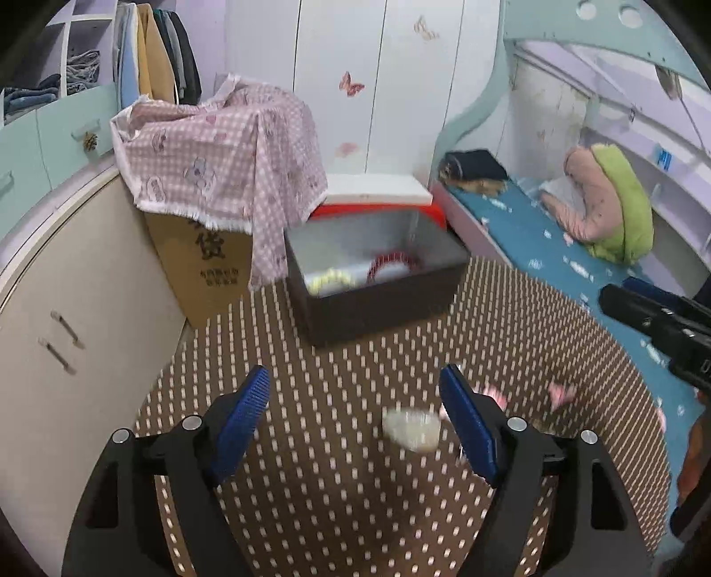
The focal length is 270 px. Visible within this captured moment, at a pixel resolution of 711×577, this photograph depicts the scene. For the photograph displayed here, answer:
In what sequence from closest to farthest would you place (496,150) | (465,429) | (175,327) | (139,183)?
(465,429) < (139,183) < (175,327) < (496,150)

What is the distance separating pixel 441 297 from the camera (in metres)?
0.244

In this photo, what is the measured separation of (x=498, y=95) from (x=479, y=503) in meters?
1.735

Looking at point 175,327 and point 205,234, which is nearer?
point 205,234

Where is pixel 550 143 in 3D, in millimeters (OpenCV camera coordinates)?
(1297, -1036, 1283)

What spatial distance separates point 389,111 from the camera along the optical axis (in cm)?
117.3

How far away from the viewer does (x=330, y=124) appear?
1192 millimetres

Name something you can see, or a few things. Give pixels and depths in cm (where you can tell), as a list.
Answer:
- pale green bracelet [331, 280]
- red bracelet [393, 264]
- dotted table [338, 497]: 14.5 cm
- dark tin box [378, 302]: 21.1 cm

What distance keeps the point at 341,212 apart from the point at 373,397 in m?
1.089

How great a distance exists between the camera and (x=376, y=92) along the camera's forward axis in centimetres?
109.3

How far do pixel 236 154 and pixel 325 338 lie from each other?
57.0 centimetres

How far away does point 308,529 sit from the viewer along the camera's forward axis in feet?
0.415

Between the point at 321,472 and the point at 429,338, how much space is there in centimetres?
14.8

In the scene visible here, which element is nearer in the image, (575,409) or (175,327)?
(575,409)

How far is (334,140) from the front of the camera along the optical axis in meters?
1.259

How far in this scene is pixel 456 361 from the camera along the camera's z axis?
0.749 feet

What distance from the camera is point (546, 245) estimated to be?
0.970m

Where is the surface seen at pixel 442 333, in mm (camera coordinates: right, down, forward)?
(81, 33, 250)
